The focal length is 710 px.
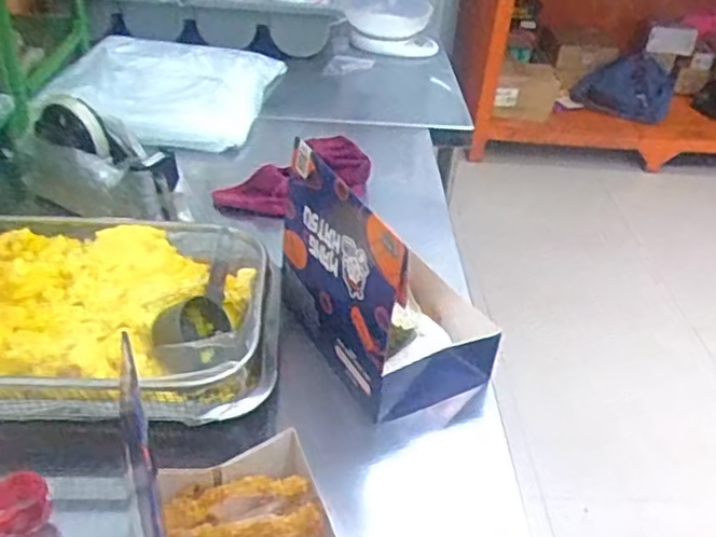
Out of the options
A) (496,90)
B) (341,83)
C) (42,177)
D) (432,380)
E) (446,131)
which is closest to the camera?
(432,380)

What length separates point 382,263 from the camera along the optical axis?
47.9 cm

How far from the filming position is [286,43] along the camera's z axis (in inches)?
44.50

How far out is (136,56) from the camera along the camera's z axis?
3.385ft

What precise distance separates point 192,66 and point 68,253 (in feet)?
1.520

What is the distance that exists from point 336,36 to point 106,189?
0.618m

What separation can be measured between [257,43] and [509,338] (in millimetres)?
1524

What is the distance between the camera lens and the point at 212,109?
92.1 centimetres

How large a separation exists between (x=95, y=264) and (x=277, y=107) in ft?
1.704

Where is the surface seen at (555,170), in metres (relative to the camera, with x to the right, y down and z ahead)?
(0.783, -0.386, 2.824)

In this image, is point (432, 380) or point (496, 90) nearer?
point (432, 380)

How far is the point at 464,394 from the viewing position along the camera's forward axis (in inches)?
22.77

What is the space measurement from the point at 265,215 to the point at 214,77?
0.843 ft

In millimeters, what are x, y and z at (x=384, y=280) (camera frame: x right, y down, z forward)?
(18, 8, 484)

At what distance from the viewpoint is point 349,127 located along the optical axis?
1.050 meters

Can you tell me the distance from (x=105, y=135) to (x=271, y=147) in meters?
0.257

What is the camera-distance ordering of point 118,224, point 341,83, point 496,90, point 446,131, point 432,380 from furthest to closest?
point 496,90
point 341,83
point 446,131
point 118,224
point 432,380

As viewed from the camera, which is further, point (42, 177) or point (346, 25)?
point (346, 25)

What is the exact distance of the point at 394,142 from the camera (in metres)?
1.125

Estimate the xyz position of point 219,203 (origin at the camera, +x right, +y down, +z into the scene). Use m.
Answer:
(-0.153, -0.072, 0.785)

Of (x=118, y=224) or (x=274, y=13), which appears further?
(x=274, y=13)

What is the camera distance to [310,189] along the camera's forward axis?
0.566m

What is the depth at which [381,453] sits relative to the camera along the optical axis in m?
0.557
